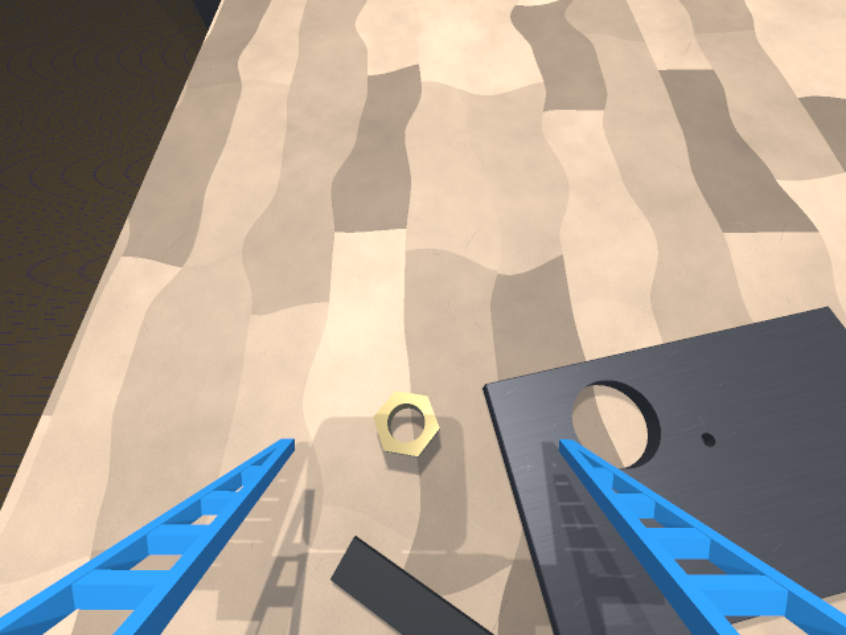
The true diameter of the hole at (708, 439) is 0.2 in.
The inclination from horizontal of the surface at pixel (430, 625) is 0 degrees.
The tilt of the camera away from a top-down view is 24 degrees.
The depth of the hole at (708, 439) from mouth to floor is 0.3 in.
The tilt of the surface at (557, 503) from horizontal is 0 degrees.
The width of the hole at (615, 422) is 1.5 in.
